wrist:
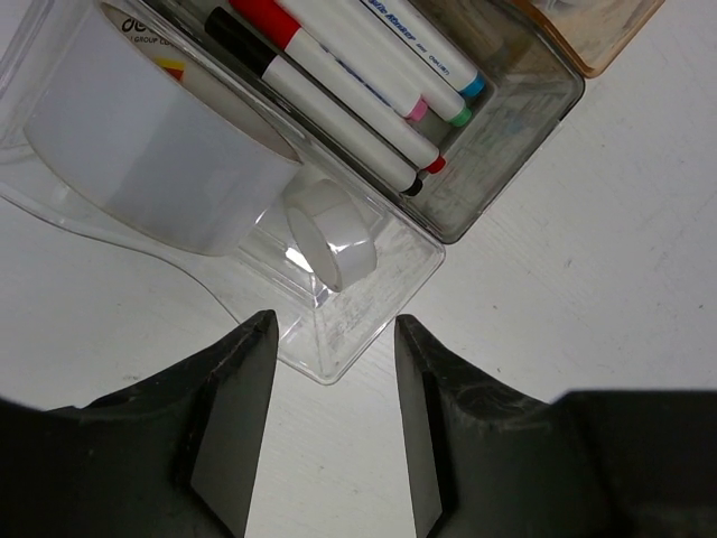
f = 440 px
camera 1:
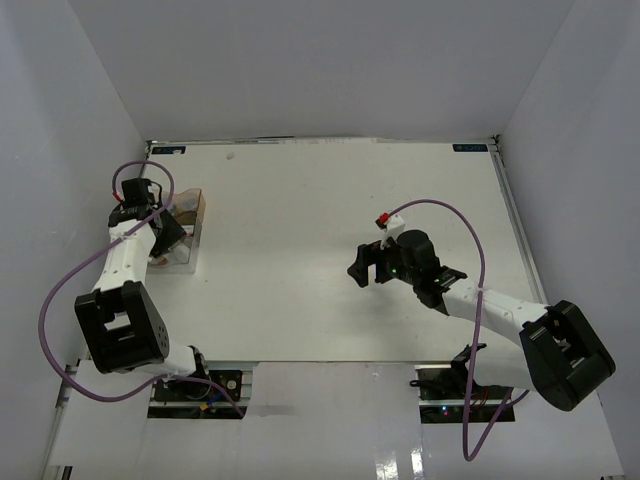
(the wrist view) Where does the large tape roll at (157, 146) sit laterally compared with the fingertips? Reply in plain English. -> 0.051 m to the left.
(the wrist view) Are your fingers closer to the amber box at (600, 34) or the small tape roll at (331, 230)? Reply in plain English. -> It's the small tape roll that's closer.
